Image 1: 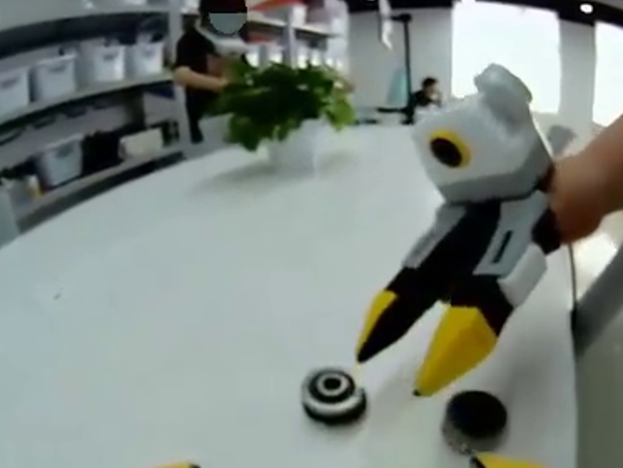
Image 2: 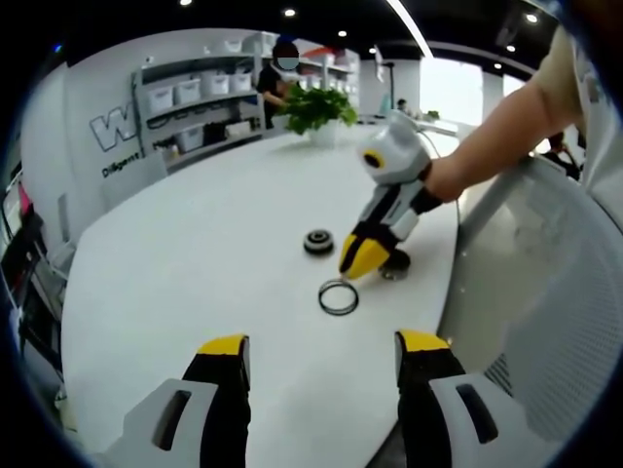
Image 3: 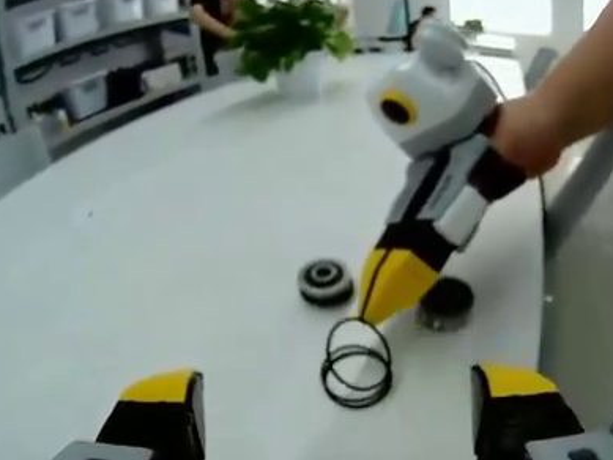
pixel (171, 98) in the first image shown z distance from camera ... 272 cm
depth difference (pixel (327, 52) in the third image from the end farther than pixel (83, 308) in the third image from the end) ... 368 cm
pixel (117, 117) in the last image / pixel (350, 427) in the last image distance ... 272 cm
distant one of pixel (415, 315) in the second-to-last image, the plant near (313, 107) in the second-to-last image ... The plant near (313, 107) in the second-to-last image
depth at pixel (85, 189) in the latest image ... 56 cm
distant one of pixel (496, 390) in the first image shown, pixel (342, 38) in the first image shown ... Pixel (342, 38) in the first image shown
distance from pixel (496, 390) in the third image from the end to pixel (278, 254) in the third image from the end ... 30 cm
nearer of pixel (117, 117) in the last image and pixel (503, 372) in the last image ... Pixel (503, 372) in the last image
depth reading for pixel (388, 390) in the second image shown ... 14 cm
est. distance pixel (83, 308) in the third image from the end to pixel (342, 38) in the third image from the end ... 478 cm
